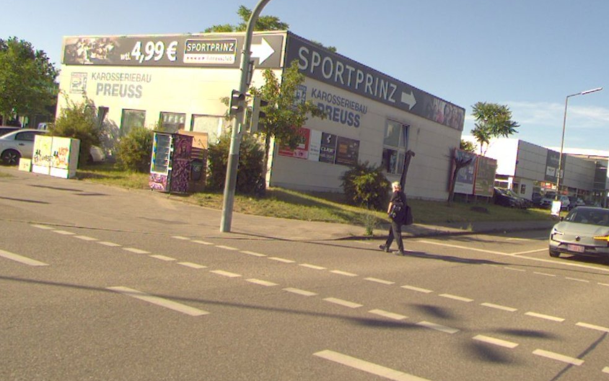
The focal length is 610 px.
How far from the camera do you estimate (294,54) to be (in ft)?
81.0

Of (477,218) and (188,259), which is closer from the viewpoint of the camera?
(188,259)

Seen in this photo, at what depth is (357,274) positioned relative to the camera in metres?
10.7

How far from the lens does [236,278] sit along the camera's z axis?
900cm

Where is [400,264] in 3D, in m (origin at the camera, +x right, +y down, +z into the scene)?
(2.04, 1.49, 12.72)

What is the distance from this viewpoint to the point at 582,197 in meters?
68.3

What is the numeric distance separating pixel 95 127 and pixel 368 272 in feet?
78.0

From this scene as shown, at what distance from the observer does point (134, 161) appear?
25027 millimetres

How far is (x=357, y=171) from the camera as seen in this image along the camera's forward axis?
2502 centimetres

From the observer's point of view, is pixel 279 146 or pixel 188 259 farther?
pixel 279 146

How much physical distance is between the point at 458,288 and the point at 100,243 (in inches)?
247

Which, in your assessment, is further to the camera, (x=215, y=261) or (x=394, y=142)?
(x=394, y=142)

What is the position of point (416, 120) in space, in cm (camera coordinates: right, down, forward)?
(633, -379, 3382)

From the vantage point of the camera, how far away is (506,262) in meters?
15.1

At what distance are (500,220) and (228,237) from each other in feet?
71.2

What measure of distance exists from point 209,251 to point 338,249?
3.72 metres

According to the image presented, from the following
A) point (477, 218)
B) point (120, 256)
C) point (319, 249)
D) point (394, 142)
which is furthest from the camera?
point (394, 142)

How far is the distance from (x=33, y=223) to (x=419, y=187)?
25.1 meters

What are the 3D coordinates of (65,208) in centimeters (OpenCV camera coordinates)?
(-593, 43, 1605)

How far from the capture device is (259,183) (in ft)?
71.2

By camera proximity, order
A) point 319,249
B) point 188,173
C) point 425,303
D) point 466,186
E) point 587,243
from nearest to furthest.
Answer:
point 425,303
point 319,249
point 587,243
point 188,173
point 466,186

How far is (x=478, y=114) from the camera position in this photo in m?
42.3

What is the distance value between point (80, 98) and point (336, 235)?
20431 millimetres
